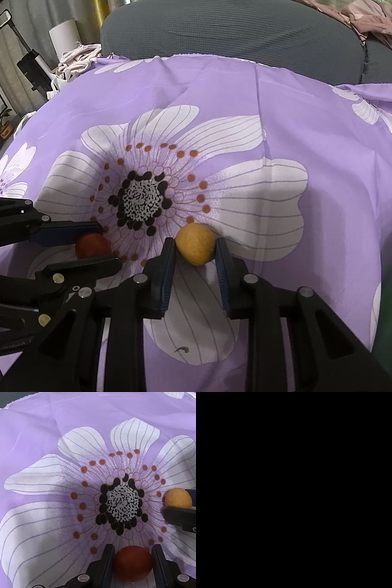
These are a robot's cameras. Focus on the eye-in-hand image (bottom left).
Measured in 3D, the distance from the red fruit at [132, 563] to the point at [82, 548] is 4 cm.
Looking at the red fruit at [132, 563] and the point at [52, 520], what sits nearer the lens is the red fruit at [132, 563].
The distance between the lens and the point at [172, 447] is 15 cm.
The distance from the camera to the point at [82, 548] is 12 cm.
Of the two, the point at [31, 432] and the point at [136, 505], the farther is the point at [31, 432].
The distance between the lens and the point at [182, 424] is 23 cm.
The z-distance from the camera to the point at [79, 432] is 19 cm.
The distance separating the point at [31, 432] and the point at [172, 447] is roughly 18 cm.
